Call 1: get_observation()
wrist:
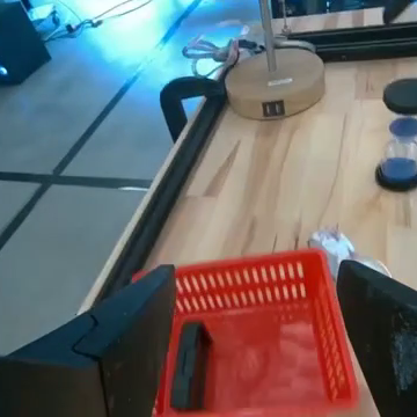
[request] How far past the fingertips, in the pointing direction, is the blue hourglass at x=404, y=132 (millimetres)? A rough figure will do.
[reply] around 244 mm
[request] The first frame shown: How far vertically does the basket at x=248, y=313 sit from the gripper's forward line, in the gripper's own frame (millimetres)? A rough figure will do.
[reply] 133 mm down
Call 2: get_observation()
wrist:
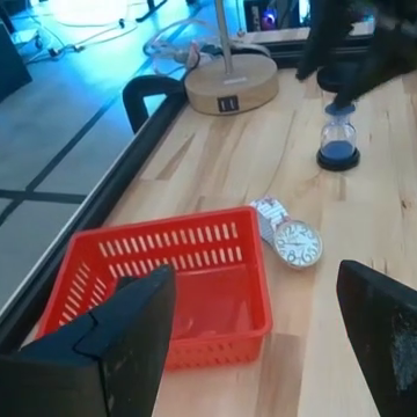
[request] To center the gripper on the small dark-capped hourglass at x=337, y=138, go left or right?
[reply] right
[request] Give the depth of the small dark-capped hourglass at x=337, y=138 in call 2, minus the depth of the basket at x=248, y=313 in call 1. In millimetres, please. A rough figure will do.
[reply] 74 mm
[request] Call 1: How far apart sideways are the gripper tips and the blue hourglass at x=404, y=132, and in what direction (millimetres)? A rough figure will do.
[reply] 149 mm to the right
